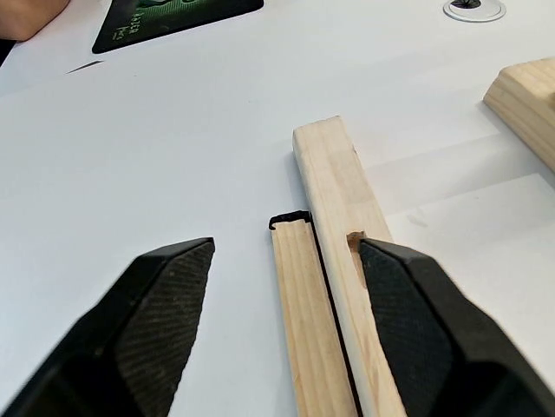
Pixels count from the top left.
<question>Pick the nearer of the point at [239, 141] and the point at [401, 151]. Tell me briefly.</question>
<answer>Looks like the point at [401, 151].</answer>
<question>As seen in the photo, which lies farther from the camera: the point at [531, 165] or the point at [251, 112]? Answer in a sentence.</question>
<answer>The point at [251, 112] is more distant.</answer>
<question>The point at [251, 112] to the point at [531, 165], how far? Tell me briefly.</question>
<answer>Approximately 20.5 centimeters.</answer>
